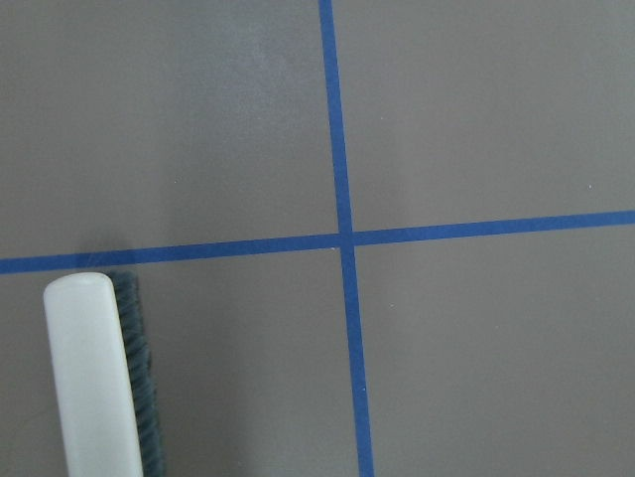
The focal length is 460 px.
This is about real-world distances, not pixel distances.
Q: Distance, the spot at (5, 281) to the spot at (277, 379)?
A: Somewhere around 191 millimeters.
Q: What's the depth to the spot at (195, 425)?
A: It's roughly 301 millimeters from the lens.
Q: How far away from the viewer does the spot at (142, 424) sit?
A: 287 millimeters or so.
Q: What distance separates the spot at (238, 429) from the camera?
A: Maybe 303 millimeters.
